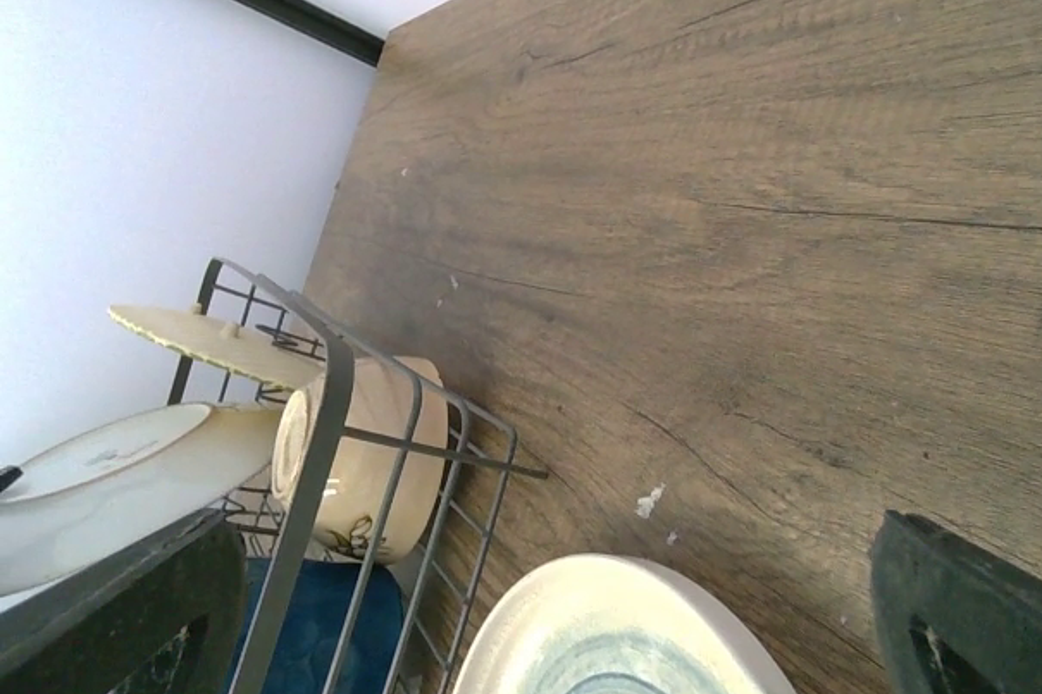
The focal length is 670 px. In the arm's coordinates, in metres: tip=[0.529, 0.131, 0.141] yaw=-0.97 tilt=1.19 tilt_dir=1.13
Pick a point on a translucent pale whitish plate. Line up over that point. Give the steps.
Translucent pale whitish plate: at (598, 638)
Going straight down, the gripper lands at: (953, 601)
Offset right in the picture ≈ -0.121 m
Offset up in the picture ≈ -0.005 m
Picture right, in the arm's axes = (cos(yaw), sin(yaw)) = (cos(-0.97), sin(-0.97)) = (0.565, -0.825)
Picture up, in the arm's axes = (-sin(yaw), cos(yaw)) = (0.825, 0.565)
Move = offset right × picture right + offset up × picture up = -0.121 × (0.565, -0.825) + (-0.005) × (0.825, 0.565) = (-0.072, 0.097) m
New position = tip + move = (0.529, 0.131) + (-0.072, 0.097) = (0.457, 0.228) m
Length of the move = √((-0.072)² + 0.097²) = 0.121 m
Lined up already (within 0.02 m)? 0.121 ≥ 0.02, so no
